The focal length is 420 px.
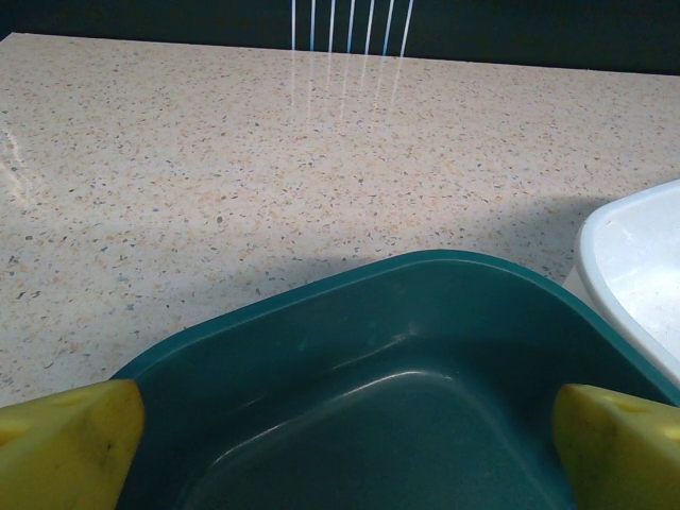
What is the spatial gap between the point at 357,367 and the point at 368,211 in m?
0.12

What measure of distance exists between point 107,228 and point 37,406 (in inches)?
6.74

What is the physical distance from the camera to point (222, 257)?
0.721 ft

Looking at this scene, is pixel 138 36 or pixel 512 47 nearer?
pixel 138 36

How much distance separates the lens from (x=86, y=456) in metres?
0.08

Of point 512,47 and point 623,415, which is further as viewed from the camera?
point 512,47

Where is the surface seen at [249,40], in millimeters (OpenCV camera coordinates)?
(-89, -209, 402)

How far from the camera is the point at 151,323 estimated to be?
190 millimetres

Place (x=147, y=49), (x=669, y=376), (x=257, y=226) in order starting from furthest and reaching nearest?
(x=147, y=49), (x=257, y=226), (x=669, y=376)

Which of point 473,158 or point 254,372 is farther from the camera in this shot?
point 473,158

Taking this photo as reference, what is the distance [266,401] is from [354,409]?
38 mm

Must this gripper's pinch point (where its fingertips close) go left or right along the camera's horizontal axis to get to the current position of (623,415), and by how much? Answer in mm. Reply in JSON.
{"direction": "right", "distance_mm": 49}

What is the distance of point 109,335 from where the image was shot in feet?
0.60

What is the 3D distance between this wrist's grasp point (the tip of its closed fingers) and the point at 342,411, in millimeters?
77

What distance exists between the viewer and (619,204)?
0.17m

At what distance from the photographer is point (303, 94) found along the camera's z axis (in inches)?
13.71

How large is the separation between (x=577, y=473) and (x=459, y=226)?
181mm

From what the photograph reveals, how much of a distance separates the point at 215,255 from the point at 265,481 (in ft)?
0.38

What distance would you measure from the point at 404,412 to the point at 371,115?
24.3 cm

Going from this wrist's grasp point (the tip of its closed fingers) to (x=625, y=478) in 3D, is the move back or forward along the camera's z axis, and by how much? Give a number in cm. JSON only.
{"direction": "back", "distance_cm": 2.3}

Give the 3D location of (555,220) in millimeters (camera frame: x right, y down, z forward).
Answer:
(138, -22, 264)

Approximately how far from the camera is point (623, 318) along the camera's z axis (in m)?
0.13

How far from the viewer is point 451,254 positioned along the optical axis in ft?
0.47

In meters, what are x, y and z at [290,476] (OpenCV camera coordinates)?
(-0.018, 0.080, 0.148)

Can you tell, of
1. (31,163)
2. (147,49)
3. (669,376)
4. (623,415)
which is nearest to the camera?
(623,415)

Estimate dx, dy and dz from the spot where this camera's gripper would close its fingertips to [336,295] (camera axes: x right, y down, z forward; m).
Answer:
(-0.002, -0.021, 0.040)

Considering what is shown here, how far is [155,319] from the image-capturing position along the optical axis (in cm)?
19.1
